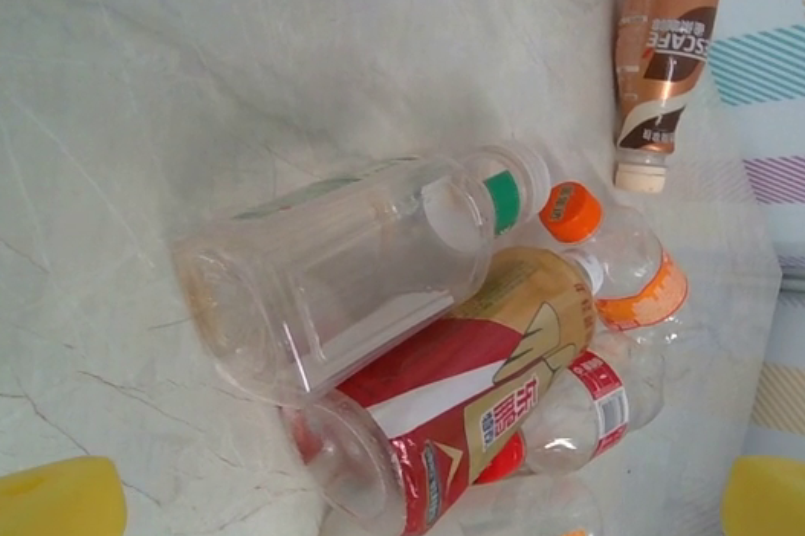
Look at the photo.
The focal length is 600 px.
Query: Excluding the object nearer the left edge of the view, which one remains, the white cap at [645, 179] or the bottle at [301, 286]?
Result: the white cap
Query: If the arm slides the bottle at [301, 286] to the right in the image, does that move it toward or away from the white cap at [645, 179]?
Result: toward
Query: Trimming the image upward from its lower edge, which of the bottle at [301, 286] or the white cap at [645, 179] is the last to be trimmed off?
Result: the white cap
